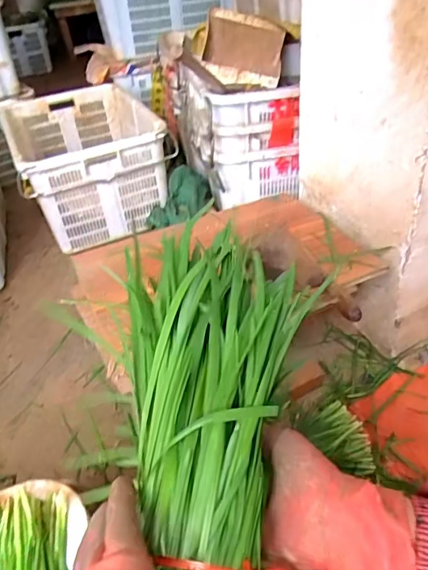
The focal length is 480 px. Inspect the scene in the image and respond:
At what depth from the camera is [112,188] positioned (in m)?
1.46

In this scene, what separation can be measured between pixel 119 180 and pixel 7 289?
1.530 ft

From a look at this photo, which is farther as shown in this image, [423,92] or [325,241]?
[325,241]

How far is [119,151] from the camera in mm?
1383

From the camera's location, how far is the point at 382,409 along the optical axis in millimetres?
978

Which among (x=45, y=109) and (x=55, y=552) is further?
(x=45, y=109)

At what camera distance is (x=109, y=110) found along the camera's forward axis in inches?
74.58

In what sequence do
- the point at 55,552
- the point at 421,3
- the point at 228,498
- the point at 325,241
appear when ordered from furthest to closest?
the point at 325,241 > the point at 421,3 > the point at 55,552 > the point at 228,498

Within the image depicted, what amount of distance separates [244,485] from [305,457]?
0.06 metres

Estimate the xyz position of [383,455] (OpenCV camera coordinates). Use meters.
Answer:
(0.326, 0.328, 0.923)

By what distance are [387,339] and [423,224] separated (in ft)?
1.01

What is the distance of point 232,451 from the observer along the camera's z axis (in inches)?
12.13

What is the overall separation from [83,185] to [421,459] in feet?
3.66

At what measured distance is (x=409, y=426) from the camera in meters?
0.93

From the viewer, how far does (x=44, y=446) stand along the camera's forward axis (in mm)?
1007

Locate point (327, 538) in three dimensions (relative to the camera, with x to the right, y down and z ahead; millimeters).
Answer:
(73, 162, 308)

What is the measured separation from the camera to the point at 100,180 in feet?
4.69

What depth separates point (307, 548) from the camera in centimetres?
31.2

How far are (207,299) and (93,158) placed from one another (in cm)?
109.7

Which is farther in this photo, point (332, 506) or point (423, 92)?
point (423, 92)

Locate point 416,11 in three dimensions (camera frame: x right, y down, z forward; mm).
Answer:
(309, -418, 726)

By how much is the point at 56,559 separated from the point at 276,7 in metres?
1.62

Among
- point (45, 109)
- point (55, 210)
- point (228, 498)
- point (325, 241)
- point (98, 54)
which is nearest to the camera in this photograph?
point (228, 498)
